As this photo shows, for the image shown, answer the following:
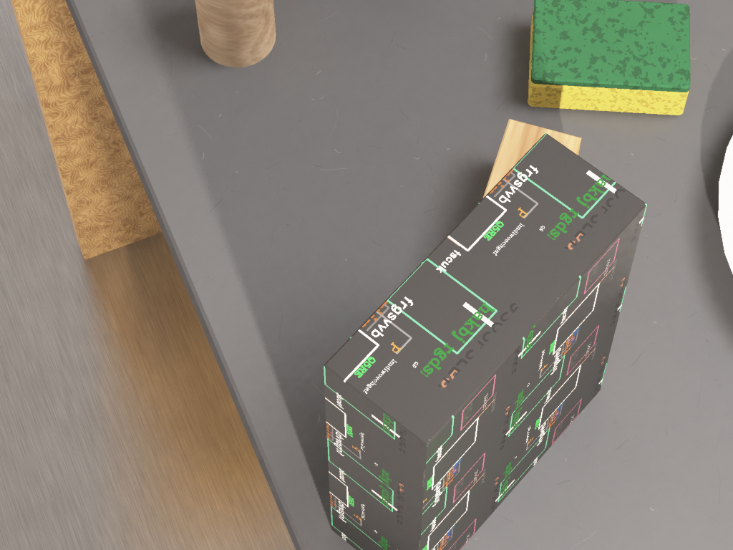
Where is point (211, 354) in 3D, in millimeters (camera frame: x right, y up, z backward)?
(-153, -79, -1919)

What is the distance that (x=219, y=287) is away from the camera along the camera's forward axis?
109.6 centimetres

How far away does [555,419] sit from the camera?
101.4 cm

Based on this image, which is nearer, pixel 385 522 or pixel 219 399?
pixel 385 522

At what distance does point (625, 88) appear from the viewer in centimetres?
112.5

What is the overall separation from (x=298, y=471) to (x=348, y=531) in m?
0.053

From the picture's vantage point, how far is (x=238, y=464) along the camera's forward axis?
1.865 m

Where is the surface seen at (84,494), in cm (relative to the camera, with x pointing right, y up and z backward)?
(-26.8, -20.8, -185.1)

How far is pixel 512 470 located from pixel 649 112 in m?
0.258

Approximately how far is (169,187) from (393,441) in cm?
32.4

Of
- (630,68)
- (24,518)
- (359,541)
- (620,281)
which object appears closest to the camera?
(620,281)

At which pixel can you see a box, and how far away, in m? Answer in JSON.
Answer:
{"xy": [479, 356], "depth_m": 0.848}

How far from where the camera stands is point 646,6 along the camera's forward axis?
114.6cm

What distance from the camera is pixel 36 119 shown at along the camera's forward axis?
2045mm

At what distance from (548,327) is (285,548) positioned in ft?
3.251

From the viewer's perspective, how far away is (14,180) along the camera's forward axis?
2011mm

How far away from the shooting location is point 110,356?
6.293 ft

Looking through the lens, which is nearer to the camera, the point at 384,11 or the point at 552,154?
the point at 552,154
